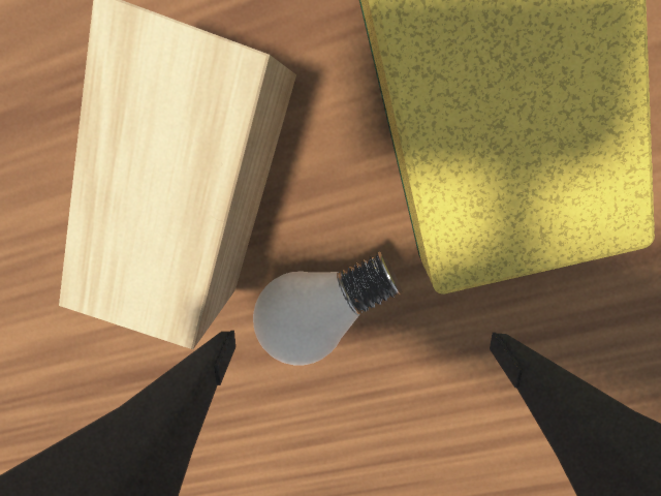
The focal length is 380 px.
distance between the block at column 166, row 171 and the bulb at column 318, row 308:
6.1 cm
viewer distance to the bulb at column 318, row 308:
12.4 cm
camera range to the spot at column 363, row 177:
13.8 cm
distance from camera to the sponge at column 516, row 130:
9.9 cm
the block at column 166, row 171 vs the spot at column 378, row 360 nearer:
the block at column 166, row 171
